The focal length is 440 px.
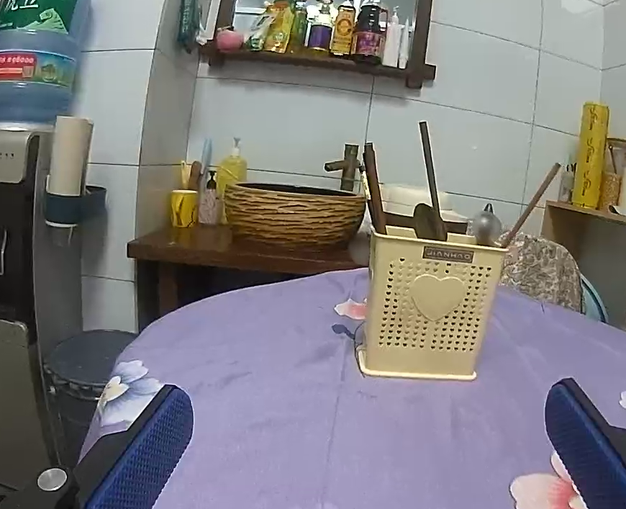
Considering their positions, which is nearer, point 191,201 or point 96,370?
point 96,370

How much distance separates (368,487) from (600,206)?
1.352 meters

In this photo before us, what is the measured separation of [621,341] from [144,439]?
28.82 inches

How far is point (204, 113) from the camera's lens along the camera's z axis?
1406 millimetres

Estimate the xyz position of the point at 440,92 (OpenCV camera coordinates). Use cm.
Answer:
(42.3, -55.5, 138.9)

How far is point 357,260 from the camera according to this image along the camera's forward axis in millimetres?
1055

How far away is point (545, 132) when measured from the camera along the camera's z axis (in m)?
1.406

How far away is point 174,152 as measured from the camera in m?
1.299

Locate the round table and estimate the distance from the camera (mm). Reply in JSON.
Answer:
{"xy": [252, 425], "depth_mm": 351}

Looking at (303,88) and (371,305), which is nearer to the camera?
(371,305)

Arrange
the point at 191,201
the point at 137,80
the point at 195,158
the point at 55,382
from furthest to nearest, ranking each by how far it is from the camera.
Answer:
the point at 195,158 → the point at 191,201 → the point at 137,80 → the point at 55,382

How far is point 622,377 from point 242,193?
2.934 ft

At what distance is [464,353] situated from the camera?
0.456 metres

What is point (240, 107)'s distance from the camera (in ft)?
4.603

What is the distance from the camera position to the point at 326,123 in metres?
1.414

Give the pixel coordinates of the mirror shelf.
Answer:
(320, 61)

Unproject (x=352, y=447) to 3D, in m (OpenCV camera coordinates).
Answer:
(0.029, 0.156, 0.333)

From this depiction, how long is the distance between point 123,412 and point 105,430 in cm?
2.9

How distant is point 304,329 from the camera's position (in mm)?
571
